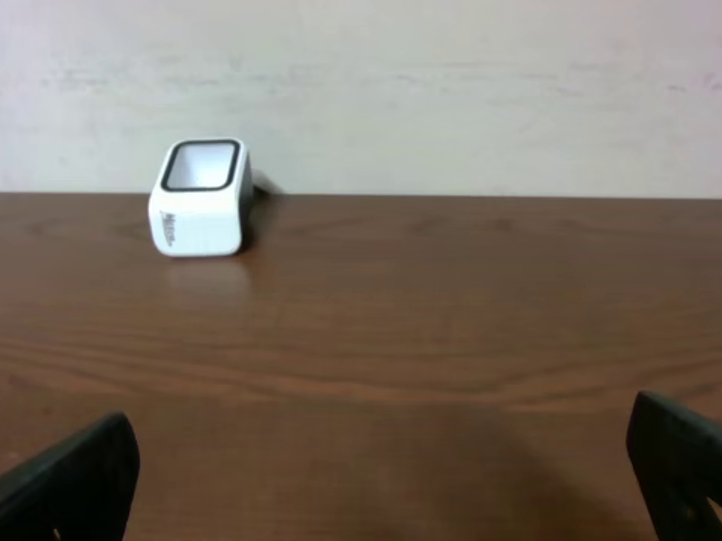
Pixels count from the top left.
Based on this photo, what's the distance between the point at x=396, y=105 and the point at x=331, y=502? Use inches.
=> 16.7 inches
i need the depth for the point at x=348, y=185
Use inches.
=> 23.8 inches
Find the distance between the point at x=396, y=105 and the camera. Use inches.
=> 21.5 inches
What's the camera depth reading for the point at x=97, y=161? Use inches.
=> 24.6 inches
